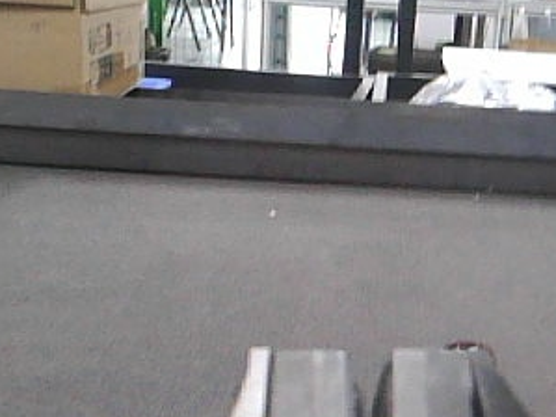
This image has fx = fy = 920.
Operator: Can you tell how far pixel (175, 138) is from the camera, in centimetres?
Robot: About 93.1 cm
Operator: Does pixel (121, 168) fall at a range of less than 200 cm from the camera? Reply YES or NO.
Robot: YES
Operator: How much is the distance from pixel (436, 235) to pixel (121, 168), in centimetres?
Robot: About 34.8 cm
